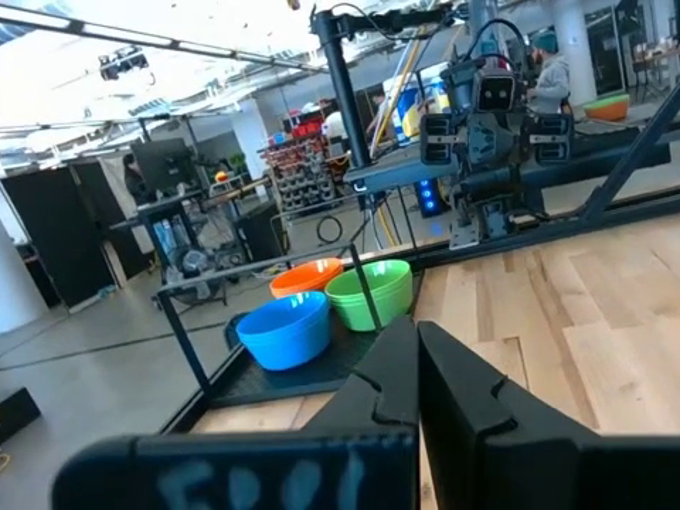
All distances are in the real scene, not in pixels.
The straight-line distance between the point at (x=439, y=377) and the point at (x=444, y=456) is 14 mm.
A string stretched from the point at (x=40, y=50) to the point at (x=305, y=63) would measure 2178 mm.
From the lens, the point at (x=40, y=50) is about 4009 mm away.
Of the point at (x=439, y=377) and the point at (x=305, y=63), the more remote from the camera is the point at (x=305, y=63).
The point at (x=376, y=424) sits 60 mm from the camera.
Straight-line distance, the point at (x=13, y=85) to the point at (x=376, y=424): 5019 mm.
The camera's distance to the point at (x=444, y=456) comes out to 77 mm.
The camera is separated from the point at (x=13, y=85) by 4038 mm.
